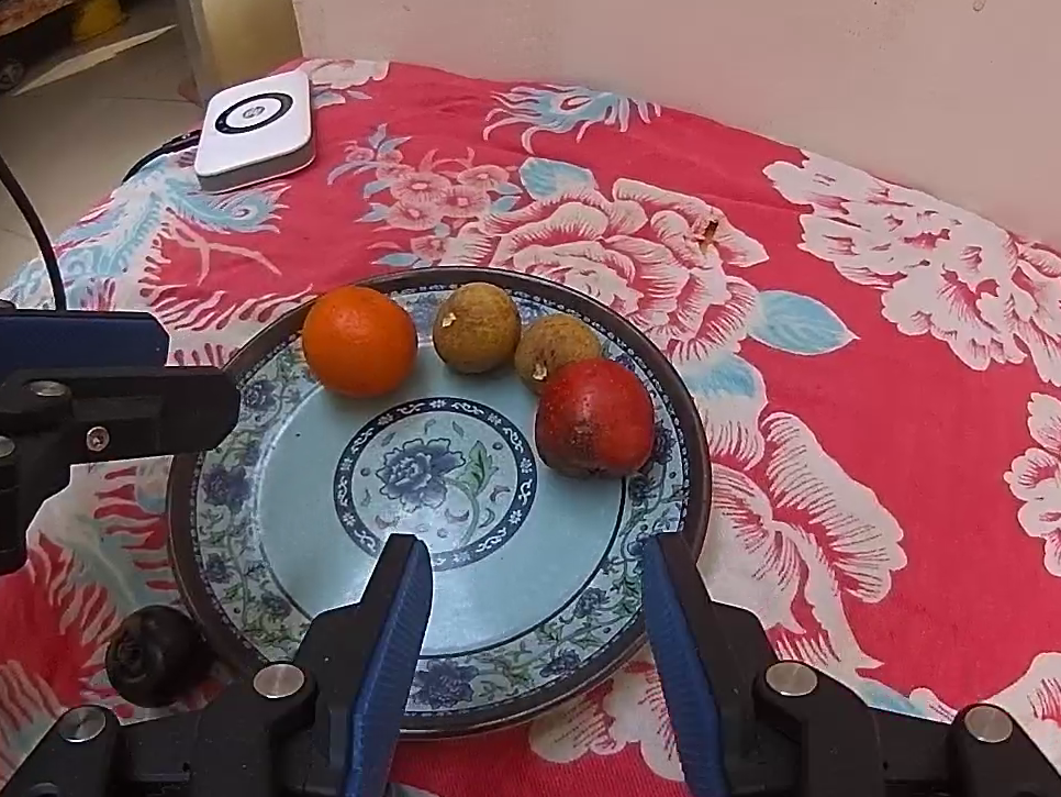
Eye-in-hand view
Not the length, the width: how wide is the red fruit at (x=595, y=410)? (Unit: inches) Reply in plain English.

The red fruit at (x=595, y=410) measures 1.2 inches across.

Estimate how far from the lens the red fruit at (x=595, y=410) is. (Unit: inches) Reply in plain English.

The depth of the red fruit at (x=595, y=410) is 6.6 inches.

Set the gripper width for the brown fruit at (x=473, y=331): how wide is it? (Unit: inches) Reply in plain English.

Measured across, the brown fruit at (x=473, y=331) comes to 1.0 inches.

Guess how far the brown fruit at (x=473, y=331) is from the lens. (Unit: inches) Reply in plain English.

The estimated depth of the brown fruit at (x=473, y=331) from the camera is 7.6 inches.

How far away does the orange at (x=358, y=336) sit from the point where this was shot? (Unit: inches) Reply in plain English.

The estimated depth of the orange at (x=358, y=336) from the camera is 7.4 inches.

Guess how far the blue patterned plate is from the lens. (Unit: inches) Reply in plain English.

The camera sees the blue patterned plate at a depth of 7.0 inches.

